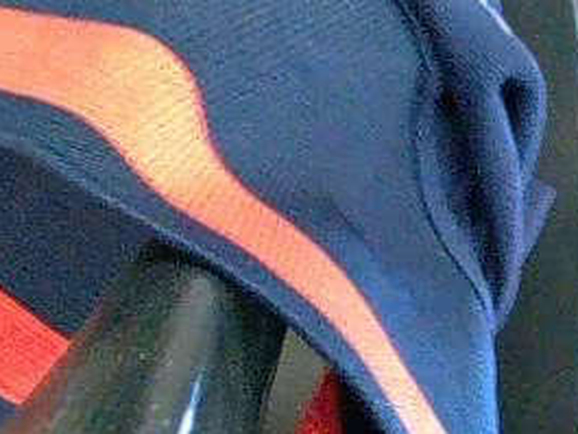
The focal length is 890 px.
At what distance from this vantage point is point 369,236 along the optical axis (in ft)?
0.355

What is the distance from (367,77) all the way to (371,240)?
25 mm

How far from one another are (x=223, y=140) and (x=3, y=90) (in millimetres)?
21

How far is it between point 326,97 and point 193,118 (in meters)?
0.025

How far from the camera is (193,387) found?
66 millimetres

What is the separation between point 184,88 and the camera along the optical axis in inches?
3.62

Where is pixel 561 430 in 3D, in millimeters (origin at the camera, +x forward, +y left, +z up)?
(386, -122, -95)

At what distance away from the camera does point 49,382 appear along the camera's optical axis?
68mm

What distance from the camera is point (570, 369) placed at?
393 millimetres

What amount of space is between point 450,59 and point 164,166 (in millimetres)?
66

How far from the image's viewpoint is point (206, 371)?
0.222 ft

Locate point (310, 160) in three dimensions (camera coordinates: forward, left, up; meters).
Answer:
(0.102, -0.003, 0.007)

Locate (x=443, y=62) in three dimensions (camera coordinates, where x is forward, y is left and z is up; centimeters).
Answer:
(13.4, -2.4, 2.4)

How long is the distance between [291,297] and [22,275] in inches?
1.66

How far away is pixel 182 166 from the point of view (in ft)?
0.275

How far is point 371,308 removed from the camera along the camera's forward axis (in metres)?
0.093

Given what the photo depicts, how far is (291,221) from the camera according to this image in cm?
9.0

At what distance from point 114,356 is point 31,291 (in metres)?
0.044
